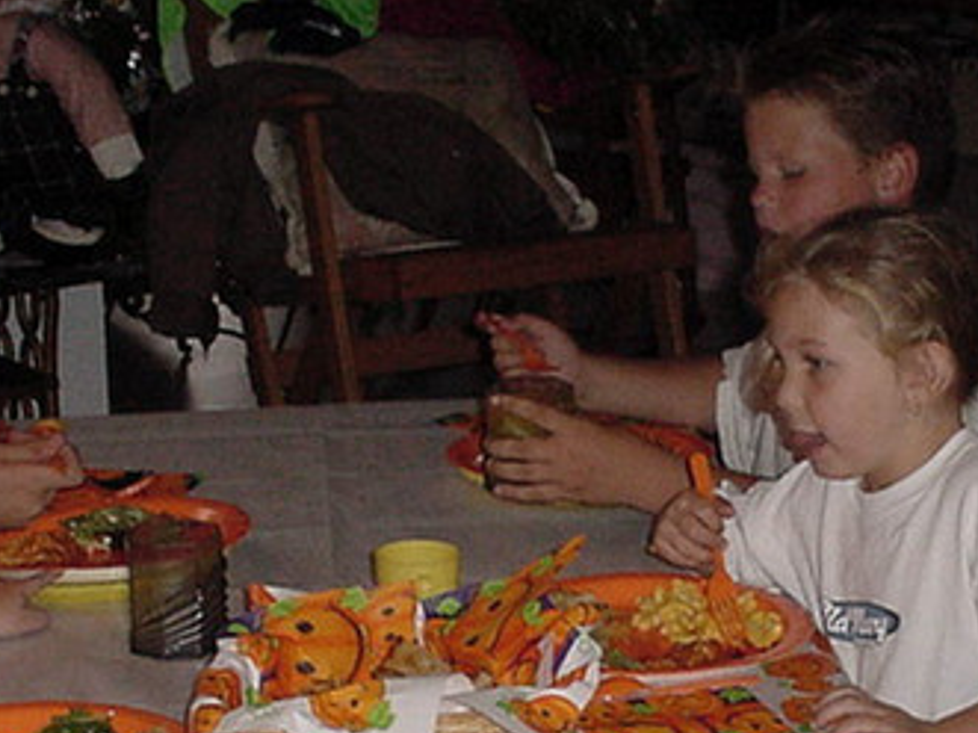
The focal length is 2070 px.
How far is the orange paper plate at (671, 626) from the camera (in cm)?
197.9
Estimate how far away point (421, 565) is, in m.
2.00
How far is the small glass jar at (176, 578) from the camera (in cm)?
188.7
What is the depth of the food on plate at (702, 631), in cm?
196.5
